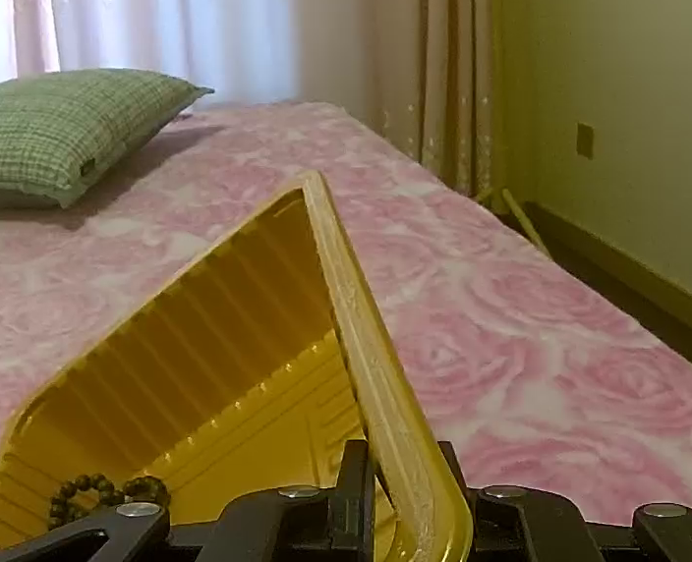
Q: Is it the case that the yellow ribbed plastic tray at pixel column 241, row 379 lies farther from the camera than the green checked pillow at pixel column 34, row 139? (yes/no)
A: no
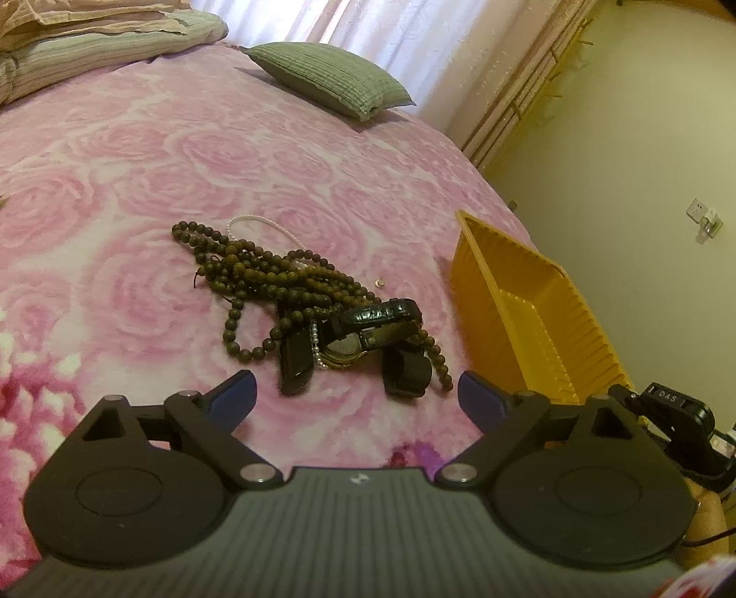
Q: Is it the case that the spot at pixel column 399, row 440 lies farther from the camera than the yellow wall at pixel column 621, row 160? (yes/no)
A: no
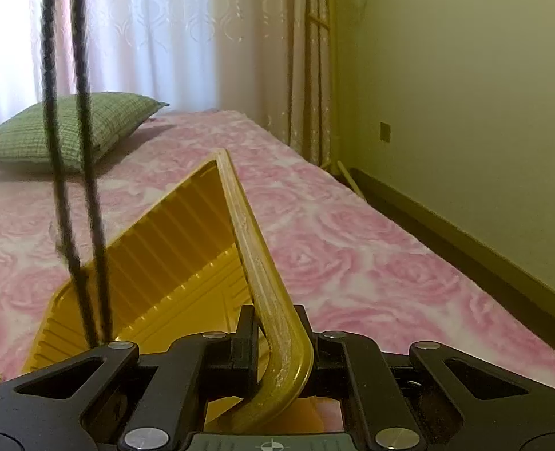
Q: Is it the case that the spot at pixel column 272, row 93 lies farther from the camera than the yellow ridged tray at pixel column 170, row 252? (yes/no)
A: yes
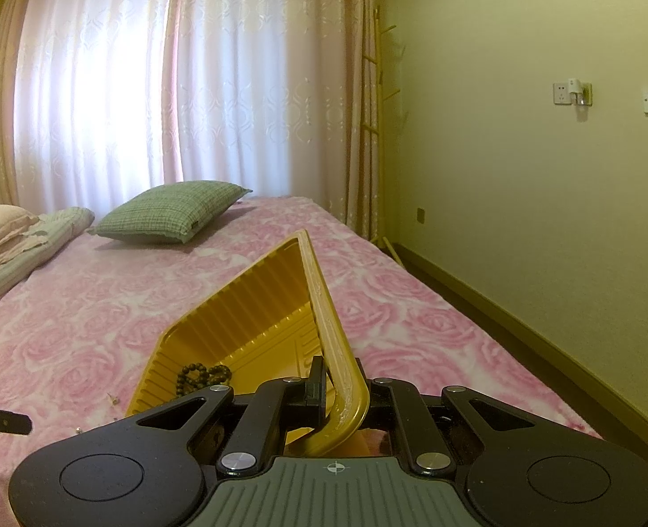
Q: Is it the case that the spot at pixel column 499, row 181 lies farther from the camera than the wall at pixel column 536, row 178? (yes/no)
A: yes
